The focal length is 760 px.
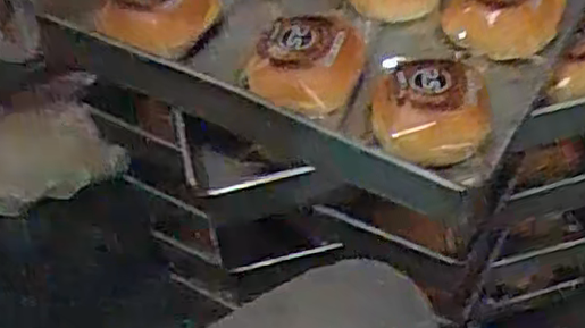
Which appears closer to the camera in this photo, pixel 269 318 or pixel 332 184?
pixel 269 318

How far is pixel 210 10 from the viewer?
65.0 cm

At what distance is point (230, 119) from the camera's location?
2.055 feet

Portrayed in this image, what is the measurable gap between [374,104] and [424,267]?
16.1cm

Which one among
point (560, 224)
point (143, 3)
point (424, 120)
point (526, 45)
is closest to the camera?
point (424, 120)

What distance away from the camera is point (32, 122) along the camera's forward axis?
1.074m

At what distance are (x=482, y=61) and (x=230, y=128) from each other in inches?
8.36

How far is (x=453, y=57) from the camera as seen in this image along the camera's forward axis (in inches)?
23.07

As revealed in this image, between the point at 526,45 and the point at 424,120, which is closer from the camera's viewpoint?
the point at 424,120

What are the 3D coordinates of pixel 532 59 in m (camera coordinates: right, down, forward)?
(0.188, -0.082, 0.583)

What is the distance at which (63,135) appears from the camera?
3.605 feet

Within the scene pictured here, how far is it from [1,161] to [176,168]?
1.532ft

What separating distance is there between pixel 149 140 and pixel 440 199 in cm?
29.6

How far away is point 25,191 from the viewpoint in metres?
1.139

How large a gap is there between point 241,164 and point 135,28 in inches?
5.82

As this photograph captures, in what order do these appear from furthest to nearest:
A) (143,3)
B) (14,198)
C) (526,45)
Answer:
(14,198), (143,3), (526,45)

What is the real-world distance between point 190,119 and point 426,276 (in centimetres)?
24.5

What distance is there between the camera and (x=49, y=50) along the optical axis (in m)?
0.716

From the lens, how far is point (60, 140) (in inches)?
42.93

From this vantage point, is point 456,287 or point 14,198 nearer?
point 456,287

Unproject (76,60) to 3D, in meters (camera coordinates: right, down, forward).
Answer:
(-0.195, -0.094, 0.698)

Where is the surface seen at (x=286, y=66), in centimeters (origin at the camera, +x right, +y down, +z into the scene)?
(-0.4, -7.5, 58.5)

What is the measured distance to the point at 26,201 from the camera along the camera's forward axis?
117.0cm
